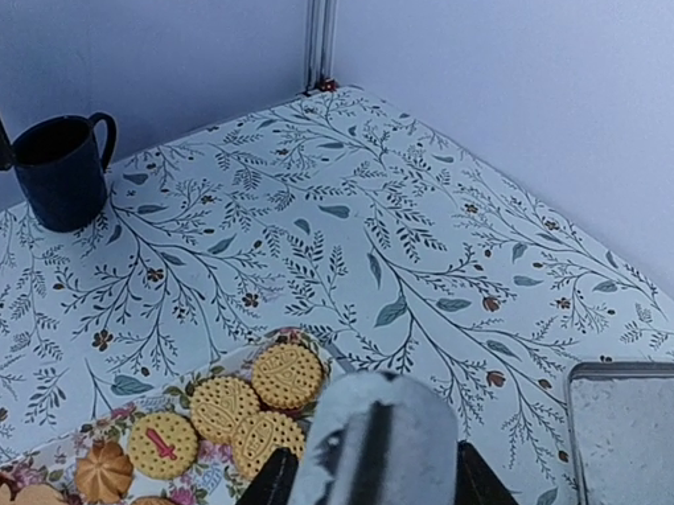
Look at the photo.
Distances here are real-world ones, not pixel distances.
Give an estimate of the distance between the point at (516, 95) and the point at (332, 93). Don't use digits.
Twenty-seven centimetres
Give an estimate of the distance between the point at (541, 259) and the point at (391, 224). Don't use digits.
Fifteen centimetres
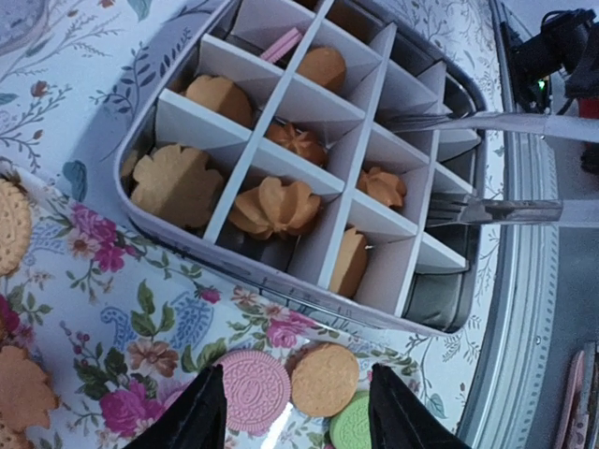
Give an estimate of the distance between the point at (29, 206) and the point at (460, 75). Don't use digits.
Twenty-eight centimetres
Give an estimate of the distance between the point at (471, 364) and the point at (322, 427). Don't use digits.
Fourteen centimetres
